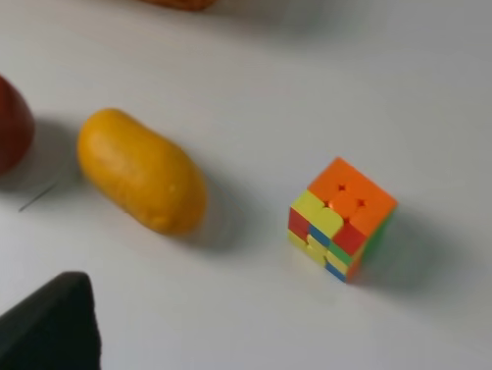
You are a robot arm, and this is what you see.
(1) Does the apple appear on the left or right relative to the tool tip?
Options: left | right
Solution: left
(2) How far does the apple lie from the point of view of this shot?
Options: 1391mm | 772mm | 428mm
Solution: 428mm
(3) how far till the fingertips are even with the colourful puzzle cube
Options: 247mm | 493mm | 982mm
Solution: 247mm
(4) Test item: indicate whether the colourful puzzle cube is located left or right of the gripper.
Options: left | right
Solution: right
